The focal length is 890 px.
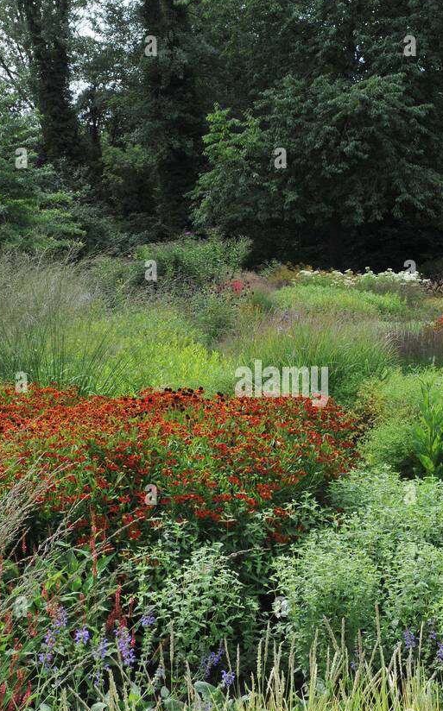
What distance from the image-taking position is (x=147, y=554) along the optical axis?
4.00m

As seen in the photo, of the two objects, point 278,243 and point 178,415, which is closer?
point 178,415

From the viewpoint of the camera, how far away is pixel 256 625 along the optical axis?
3859mm

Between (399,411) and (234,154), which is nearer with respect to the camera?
(399,411)

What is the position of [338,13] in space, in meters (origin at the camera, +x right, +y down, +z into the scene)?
(3.38, -9.75, 25.99)

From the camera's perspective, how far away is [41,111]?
30236 millimetres

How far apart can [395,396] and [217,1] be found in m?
23.6

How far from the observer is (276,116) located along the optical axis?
2536cm

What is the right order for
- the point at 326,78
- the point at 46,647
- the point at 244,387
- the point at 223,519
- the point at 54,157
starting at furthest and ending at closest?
the point at 54,157 > the point at 326,78 > the point at 244,387 > the point at 223,519 > the point at 46,647

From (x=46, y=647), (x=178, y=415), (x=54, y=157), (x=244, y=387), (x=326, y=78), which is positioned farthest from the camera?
(x=54, y=157)

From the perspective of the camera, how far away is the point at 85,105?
1386 inches

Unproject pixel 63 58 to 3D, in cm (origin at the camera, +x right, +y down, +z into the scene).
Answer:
(-511, -966, 3022)

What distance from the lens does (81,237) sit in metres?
23.6

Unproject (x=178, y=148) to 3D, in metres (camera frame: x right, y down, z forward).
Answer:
(-1.38, -6.73, 29.80)

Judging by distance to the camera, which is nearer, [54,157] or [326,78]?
[326,78]

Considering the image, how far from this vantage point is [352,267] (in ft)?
84.2

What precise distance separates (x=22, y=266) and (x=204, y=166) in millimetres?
21518

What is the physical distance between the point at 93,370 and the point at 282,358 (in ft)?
5.44

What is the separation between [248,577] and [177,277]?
40.0 feet

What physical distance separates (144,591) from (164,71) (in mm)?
27717

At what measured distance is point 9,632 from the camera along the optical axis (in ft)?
11.0

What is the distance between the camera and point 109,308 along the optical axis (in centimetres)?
1089

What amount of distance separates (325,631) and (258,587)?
34.3 inches
